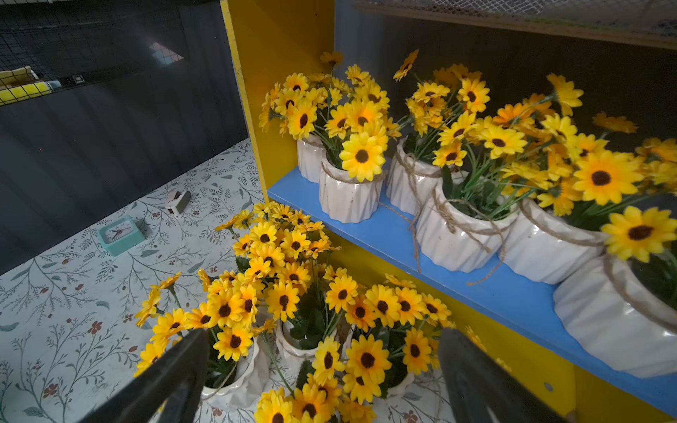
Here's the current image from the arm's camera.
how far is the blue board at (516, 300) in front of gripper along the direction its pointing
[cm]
13.6 centimeters

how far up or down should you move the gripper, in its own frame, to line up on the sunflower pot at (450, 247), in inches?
down by 2.8 inches

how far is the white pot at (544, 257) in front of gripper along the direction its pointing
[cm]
14.9 centimeters

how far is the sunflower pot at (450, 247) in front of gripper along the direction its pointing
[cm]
16.1 centimeters

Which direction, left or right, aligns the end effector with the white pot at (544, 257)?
right

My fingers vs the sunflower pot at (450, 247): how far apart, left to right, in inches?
right by 5.4 inches

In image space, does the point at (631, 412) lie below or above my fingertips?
below

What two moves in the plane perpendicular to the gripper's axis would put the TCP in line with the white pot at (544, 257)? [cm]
right by 23.6 centimeters, then down by 7.5 centimeters

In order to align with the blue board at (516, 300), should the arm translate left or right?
right

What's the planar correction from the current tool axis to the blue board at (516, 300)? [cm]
right by 21.2 centimeters, then down by 12.1 centimeters

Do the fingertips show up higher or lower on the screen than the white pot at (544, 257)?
lower

